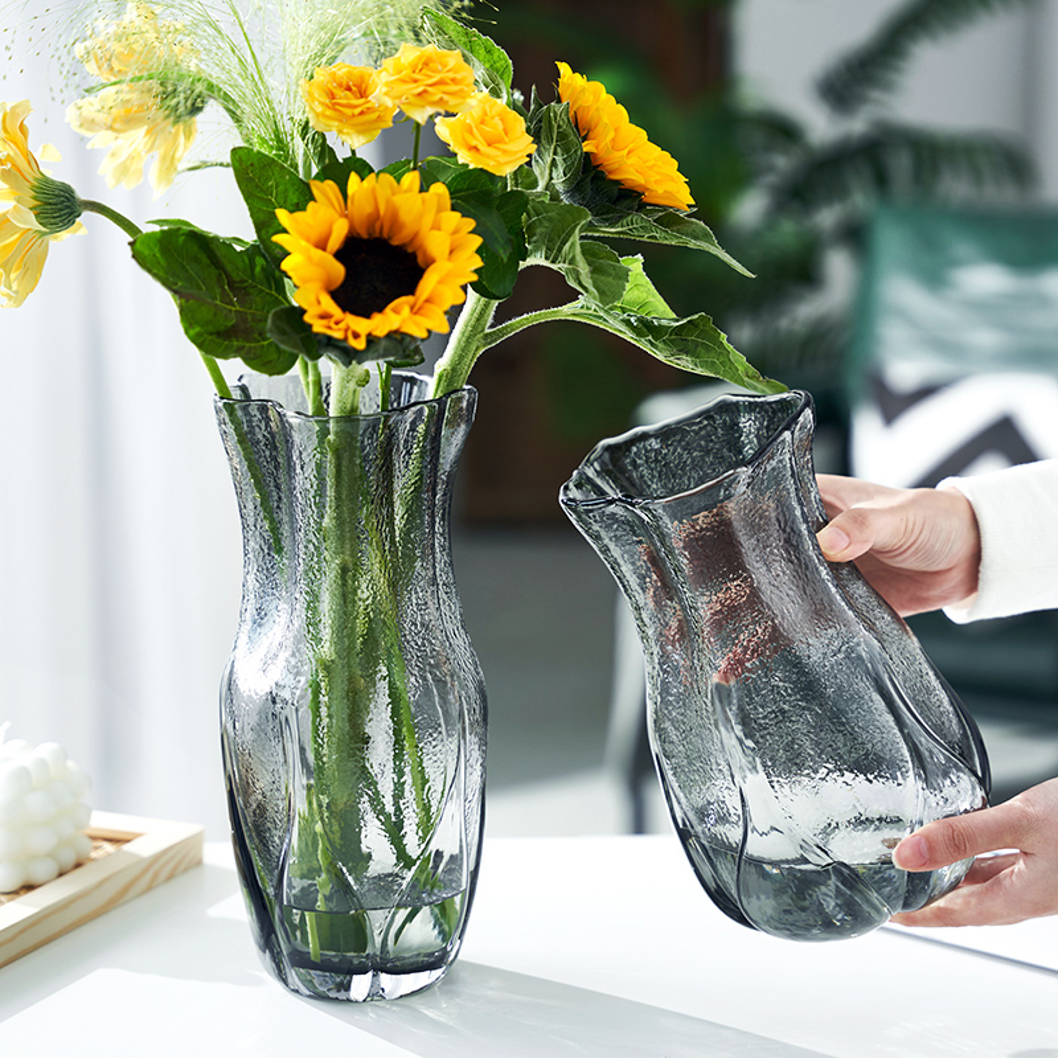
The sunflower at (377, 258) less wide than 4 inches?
Yes
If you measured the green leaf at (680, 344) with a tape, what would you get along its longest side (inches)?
4.3 inches
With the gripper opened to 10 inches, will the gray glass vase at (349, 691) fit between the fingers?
Yes
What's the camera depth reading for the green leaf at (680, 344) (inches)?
36.5 inches
